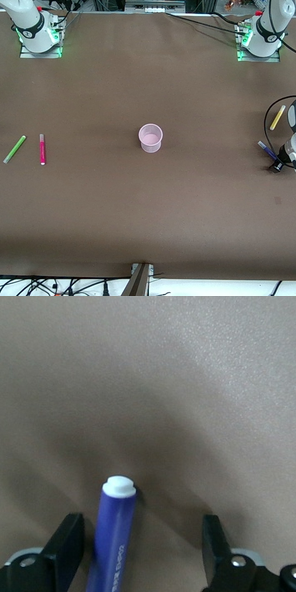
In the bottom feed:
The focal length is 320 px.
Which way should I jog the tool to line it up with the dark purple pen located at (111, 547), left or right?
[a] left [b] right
a
